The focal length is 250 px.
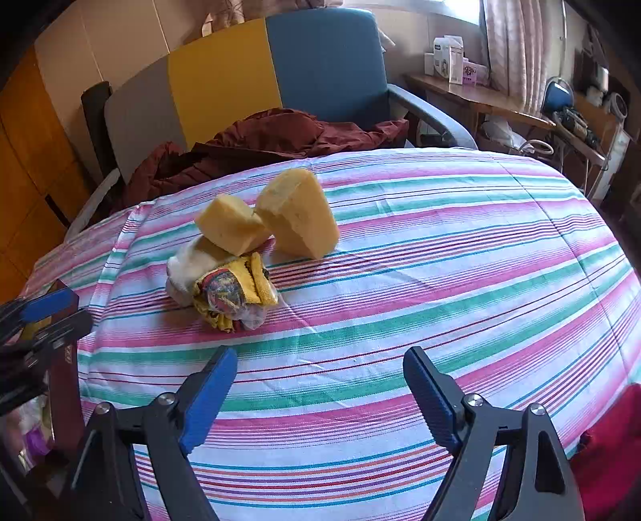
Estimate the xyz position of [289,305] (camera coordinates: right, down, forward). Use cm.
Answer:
(-2.6, 2.2, 21.3)

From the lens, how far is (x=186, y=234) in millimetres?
288

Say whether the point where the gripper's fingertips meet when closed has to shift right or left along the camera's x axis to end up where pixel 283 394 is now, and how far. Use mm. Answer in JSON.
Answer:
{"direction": "left", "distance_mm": 27}

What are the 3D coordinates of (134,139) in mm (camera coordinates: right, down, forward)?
(-732, -561, 648)

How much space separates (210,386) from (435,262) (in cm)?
21.2

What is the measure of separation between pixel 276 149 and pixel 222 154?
4.26 inches

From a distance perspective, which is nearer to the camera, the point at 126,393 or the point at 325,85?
the point at 126,393

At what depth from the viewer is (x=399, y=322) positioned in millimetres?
190

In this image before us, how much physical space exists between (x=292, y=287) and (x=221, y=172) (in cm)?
34.0

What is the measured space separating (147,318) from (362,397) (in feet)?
0.75

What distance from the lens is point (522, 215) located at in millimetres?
238

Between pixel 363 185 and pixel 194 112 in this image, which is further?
pixel 194 112

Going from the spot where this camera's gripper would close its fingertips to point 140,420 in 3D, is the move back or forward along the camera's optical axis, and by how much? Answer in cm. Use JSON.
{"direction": "back", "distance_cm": 7.1}

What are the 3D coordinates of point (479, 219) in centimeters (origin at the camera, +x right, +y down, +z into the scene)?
(19.1, -7.2, 24.2)

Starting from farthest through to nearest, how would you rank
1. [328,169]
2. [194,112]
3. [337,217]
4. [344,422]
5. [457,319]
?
1. [194,112]
2. [328,169]
3. [337,217]
4. [457,319]
5. [344,422]

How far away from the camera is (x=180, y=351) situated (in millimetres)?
195

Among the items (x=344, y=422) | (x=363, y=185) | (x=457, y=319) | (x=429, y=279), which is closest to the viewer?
(x=344, y=422)

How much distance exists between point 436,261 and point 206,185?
358 mm

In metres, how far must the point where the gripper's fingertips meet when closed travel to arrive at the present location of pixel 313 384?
0.06

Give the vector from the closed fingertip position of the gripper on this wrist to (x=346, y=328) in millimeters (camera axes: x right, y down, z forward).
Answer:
(21, 1, 65)

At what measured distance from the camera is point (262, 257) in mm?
248

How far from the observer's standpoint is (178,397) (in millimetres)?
71

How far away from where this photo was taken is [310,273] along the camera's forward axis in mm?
230

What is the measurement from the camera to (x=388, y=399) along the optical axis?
0.509 feet

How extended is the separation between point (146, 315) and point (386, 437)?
0.850ft

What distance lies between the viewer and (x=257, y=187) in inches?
12.71

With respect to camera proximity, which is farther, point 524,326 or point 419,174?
point 419,174
